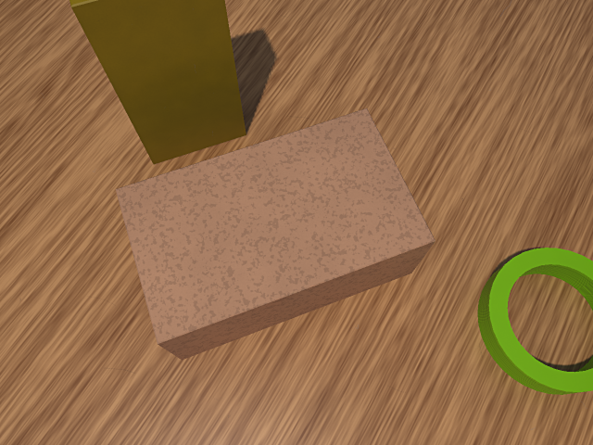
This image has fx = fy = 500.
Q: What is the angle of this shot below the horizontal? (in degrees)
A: 67
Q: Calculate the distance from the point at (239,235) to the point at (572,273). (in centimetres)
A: 25
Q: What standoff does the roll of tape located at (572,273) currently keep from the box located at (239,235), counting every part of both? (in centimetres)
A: 5
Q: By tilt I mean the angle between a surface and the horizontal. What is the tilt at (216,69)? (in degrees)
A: 90
